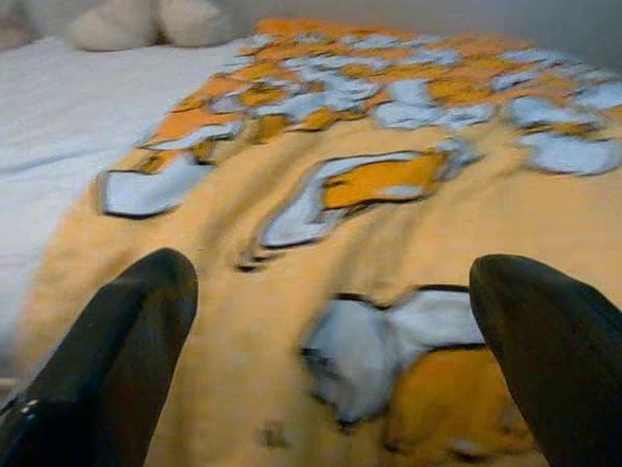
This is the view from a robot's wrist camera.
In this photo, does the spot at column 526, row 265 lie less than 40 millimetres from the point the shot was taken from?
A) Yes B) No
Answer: B)
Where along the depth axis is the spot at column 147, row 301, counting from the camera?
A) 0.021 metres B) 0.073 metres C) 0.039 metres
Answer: B)
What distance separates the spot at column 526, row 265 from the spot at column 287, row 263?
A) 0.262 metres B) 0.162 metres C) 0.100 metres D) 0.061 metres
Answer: A)
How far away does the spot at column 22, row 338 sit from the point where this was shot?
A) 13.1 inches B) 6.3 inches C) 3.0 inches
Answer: A)
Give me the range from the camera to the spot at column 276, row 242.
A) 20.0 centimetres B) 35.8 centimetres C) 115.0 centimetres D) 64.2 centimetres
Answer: B)
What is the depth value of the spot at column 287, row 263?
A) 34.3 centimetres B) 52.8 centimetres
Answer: A)
